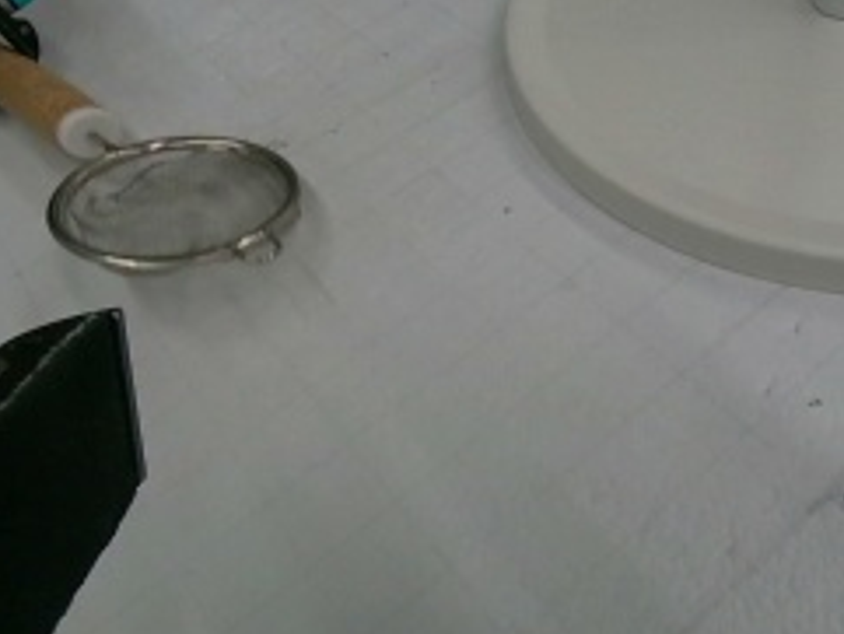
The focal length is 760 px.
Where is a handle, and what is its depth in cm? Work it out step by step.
Position in the image: (15, 82)
Endpoints: (12, 114), (43, 68)
Apparent size = √((43 - 12)² + (114 - 68)²) = 55 px
Actual size ≈ 2.0 cm
Distance = focal length · actual size / apparent size = 760 · 2.0 / 55 = 27.6 cm
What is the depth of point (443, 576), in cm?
16.0
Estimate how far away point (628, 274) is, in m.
0.198
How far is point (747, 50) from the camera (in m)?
0.227
